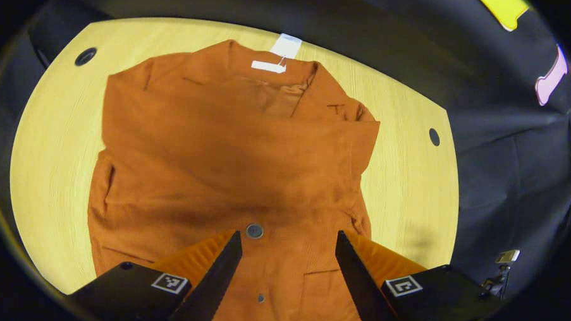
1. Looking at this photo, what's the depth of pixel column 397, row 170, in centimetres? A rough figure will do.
About 36 centimetres
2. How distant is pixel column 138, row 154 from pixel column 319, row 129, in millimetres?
About 277 millimetres
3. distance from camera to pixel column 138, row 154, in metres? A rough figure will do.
About 0.23 metres
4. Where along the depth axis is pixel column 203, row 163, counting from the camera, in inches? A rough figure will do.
About 10 inches
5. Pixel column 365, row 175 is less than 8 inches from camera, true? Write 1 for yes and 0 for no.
0
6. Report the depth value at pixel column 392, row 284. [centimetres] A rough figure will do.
About 6 centimetres
